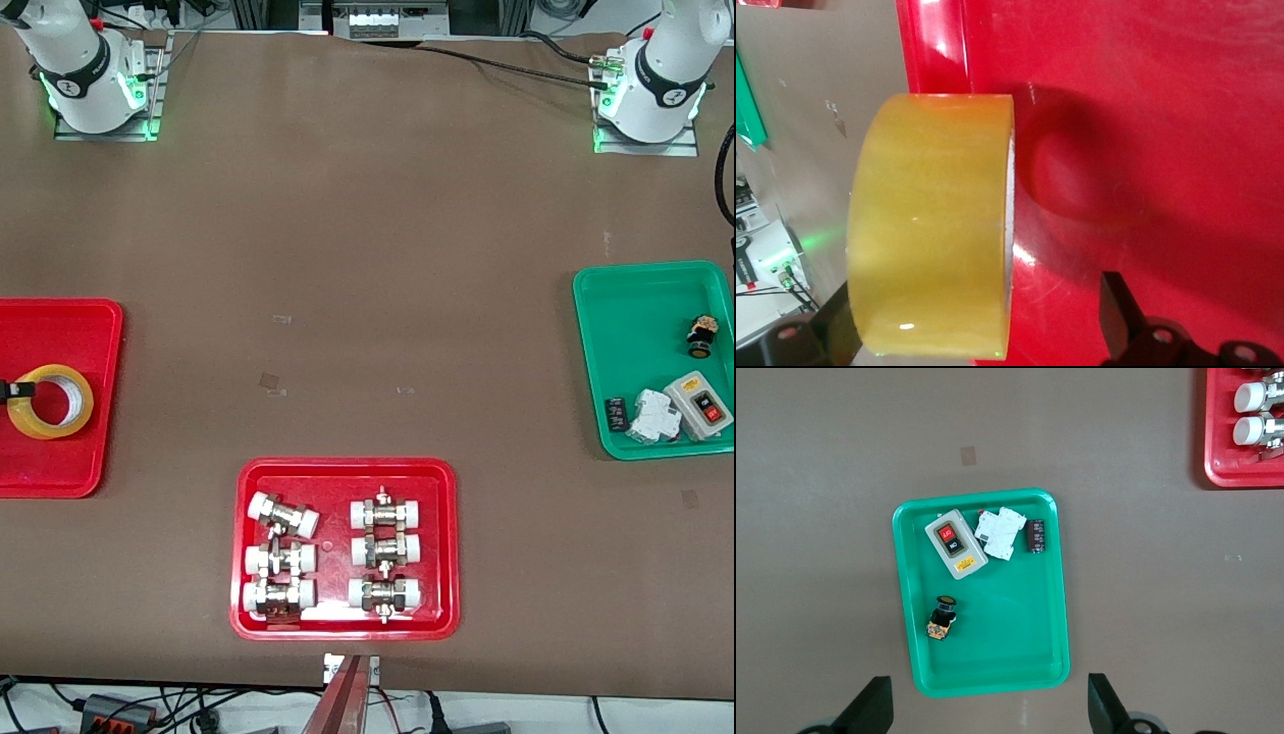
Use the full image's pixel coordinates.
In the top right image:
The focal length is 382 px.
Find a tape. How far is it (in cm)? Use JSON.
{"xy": [935, 218], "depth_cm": 11.5}
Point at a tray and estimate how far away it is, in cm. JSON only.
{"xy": [1142, 49], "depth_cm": 14.2}
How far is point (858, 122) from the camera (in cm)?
39.9
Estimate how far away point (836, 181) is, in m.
0.543
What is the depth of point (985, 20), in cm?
20.0
